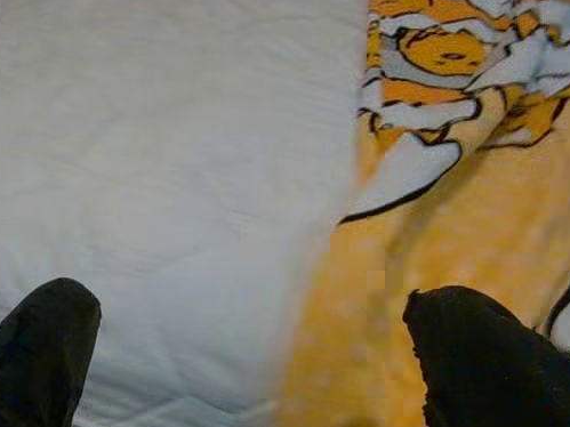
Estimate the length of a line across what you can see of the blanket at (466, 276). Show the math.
True size: about 14.2 cm
Endpoints: (330, 245), (566, 299)
Apparent size = sqrt((566 - 330)^2 + (299 - 245)^2) = 242 px
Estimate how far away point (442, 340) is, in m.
0.089
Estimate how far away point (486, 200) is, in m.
0.329
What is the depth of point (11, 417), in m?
0.063
